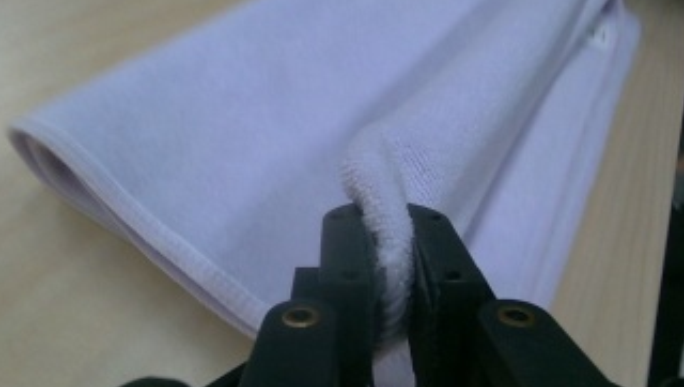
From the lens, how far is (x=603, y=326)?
18.1 cm

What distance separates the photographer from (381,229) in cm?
10.3

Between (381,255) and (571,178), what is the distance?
0.544ft

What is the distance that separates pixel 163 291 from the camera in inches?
6.01

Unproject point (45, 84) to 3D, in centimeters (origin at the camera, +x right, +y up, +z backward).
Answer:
(-12.5, 4.6, -19.6)

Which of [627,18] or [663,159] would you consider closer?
[663,159]

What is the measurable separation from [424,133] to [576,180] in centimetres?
10.4

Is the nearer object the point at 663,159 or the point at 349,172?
the point at 349,172

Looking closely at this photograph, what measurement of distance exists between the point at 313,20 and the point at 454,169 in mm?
109

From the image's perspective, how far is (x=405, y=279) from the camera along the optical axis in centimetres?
9.2

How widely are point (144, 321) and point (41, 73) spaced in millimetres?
126

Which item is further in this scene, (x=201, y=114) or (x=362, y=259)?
(x=201, y=114)

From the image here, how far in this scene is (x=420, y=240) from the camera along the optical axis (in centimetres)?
9.3

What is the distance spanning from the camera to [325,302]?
0.078 m

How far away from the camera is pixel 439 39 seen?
242 mm

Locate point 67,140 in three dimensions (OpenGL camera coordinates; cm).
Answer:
(-7.8, 1.5, -13.0)

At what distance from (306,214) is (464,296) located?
10.1 cm

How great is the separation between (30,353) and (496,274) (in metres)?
0.160

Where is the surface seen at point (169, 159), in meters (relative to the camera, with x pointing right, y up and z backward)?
(-0.060, 0.012, -0.161)

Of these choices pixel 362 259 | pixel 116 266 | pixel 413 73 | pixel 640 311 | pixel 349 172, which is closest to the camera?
pixel 362 259

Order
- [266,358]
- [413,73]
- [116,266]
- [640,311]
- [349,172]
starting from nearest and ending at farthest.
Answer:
[266,358], [349,172], [116,266], [640,311], [413,73]

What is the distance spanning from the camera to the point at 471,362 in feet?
0.242

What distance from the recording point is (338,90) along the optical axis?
0.208 metres
